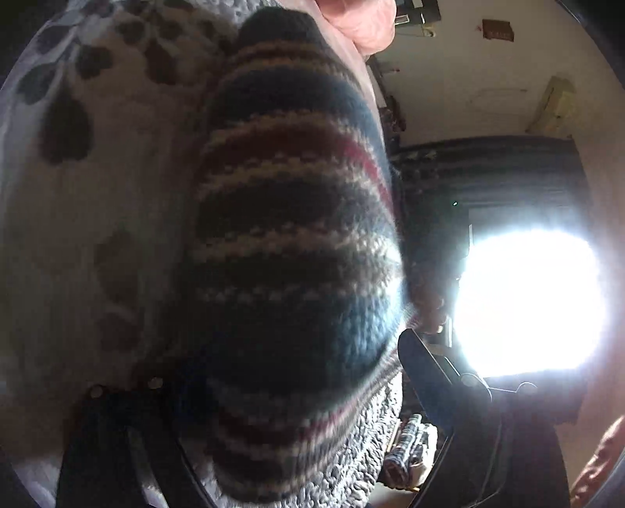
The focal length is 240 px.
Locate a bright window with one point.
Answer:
(527,301)

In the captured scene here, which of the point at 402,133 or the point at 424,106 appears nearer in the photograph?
the point at 424,106

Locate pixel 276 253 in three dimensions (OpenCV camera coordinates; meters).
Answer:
(-0.010, -0.003, 0.068)

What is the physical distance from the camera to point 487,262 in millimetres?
1803

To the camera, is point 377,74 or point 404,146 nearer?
point 377,74

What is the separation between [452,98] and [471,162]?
62.8cm

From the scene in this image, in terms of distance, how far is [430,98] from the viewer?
4.638 ft

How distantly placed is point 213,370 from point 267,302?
0.031 metres

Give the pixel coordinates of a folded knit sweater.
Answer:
(296, 234)

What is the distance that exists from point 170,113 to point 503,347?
9.116 feet

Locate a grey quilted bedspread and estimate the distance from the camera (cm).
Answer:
(116,176), 5.4 cm

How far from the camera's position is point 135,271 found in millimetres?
63

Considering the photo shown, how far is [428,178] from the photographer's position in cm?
190.6

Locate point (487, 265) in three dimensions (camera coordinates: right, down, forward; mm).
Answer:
(1657, 1, 1806)

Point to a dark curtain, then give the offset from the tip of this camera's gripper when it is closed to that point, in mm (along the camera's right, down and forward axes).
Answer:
(488, 167), offset (1618, -926, 1483)

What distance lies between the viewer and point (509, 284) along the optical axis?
1.711 metres

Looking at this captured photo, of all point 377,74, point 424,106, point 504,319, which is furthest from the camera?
point 504,319

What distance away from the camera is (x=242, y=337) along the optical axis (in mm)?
69

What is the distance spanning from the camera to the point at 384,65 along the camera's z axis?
3.891ft

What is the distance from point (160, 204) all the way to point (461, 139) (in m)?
2.494

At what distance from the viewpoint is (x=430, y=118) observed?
162.0cm
